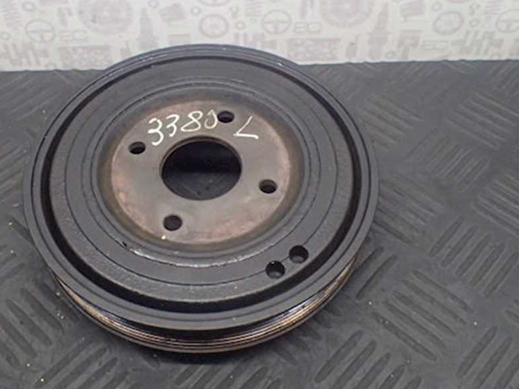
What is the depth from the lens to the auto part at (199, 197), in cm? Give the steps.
Edge pixels: (24, 197), (377, 197)
Actual span across the view ≈ 16.6 cm
Span in the image = 377 - 24 = 353 px
Focal length ≈ 590 px
Depth = focal length * actual span / span in the image = 590 * 16.6 / 353 = 27.7 cm
